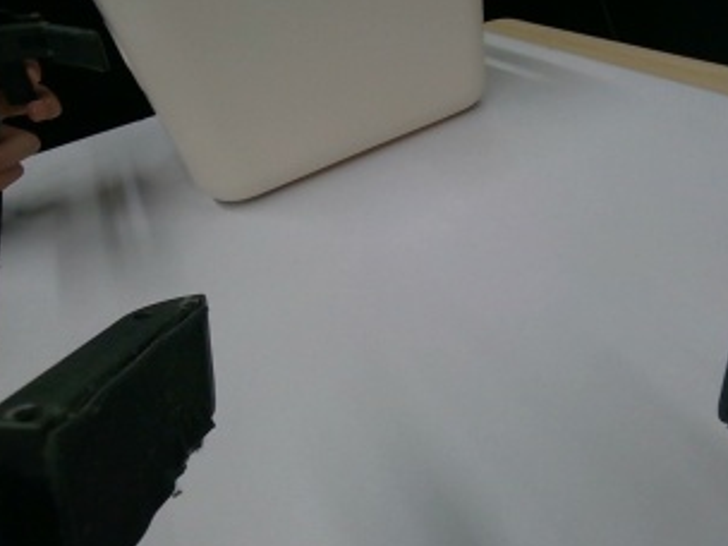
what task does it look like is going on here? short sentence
The gripper is open near a cream container, but the exact task isn't clear from this frame.

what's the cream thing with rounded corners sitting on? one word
Table

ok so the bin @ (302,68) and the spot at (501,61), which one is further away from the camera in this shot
The spot at (501,61) lies farther out.

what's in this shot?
A wrist-level view of a white tabletop with a cream rounded-corner container on it, dark gripper jaws at the edges, and part of a hand by another dark object at upper left.

